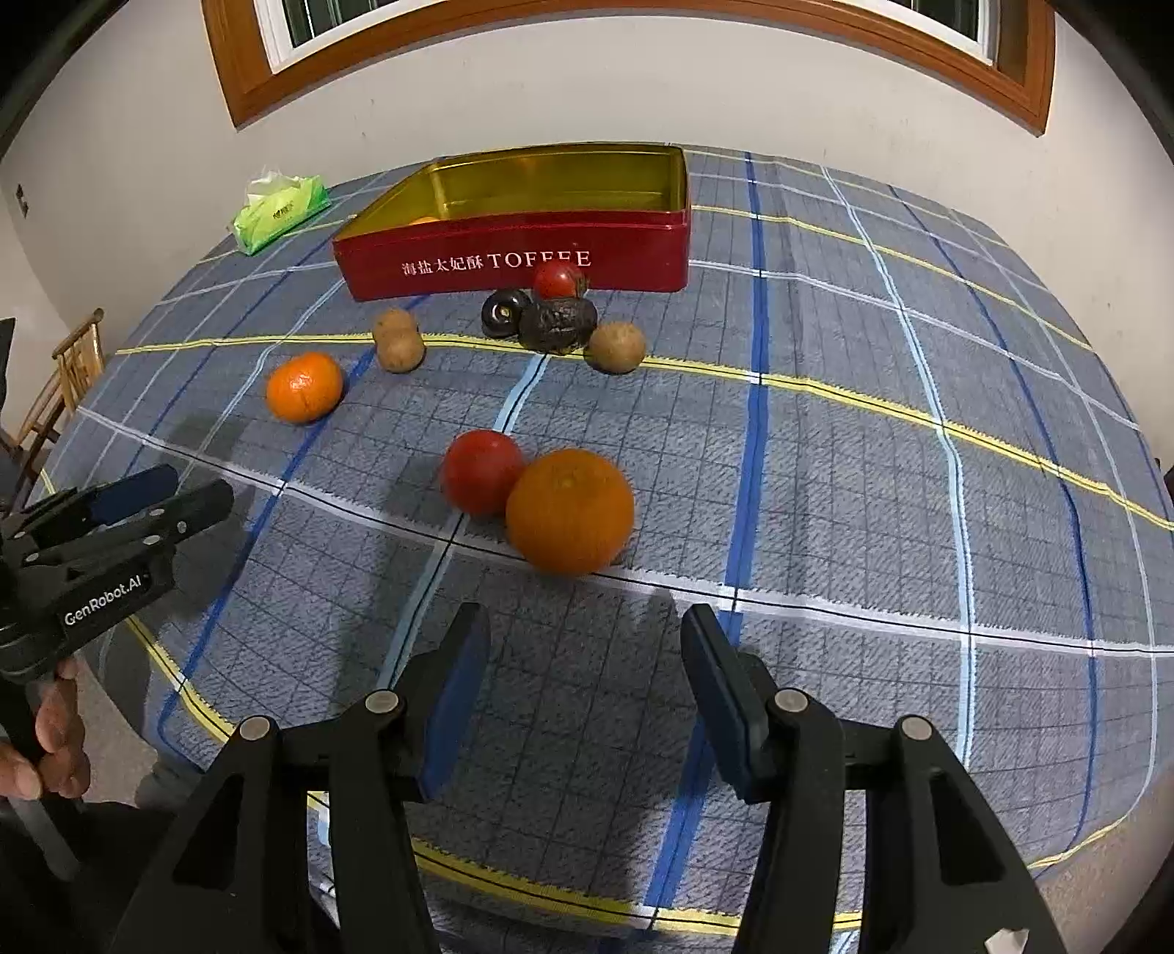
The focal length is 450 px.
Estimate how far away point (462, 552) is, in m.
0.16
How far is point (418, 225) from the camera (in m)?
0.22
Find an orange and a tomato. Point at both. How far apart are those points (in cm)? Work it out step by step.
Orange: pixel (569, 510), depth ≈ 13.5 cm
Tomato: pixel (480, 472), depth ≈ 15.3 cm
Difference in the image plane ≈ 3.3 cm
Depth difference = 15.3 - 13.5 = 1.8 cm
Straight-line distance = sqrt(difference in the image plane^2 + depth difference^2) = sqrt(3.3^2 + 1.8^2) = 3.8 cm
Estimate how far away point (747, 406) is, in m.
0.19
